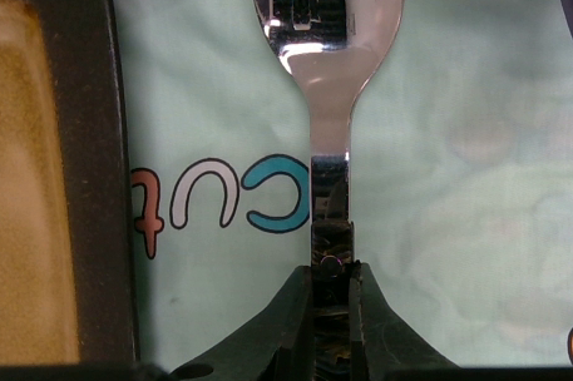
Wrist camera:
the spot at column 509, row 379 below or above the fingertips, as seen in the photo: Below.
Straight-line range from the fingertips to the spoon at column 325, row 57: 0.06 meters.
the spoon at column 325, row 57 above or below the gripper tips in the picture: Above.
